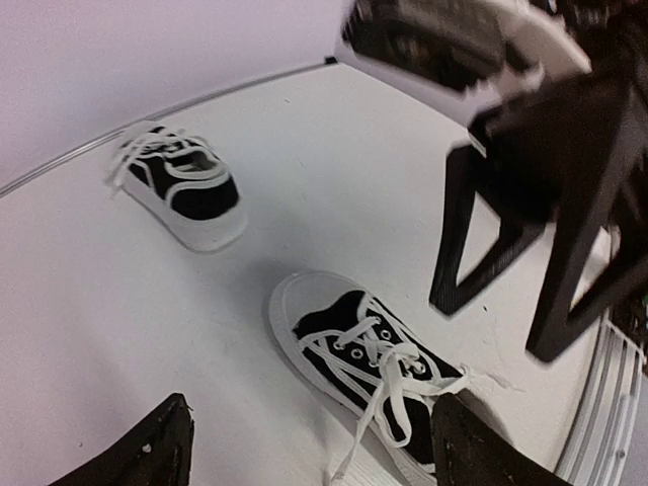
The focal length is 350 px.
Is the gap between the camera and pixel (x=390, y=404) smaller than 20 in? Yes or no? Yes
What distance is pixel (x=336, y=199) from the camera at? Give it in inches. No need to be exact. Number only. 17
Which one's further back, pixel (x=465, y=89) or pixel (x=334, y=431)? pixel (x=334, y=431)
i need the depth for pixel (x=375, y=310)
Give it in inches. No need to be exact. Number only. 11
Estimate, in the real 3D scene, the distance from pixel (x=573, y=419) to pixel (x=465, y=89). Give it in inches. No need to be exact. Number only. 15
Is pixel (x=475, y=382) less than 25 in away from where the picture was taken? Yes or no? Yes
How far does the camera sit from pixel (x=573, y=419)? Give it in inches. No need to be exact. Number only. 10
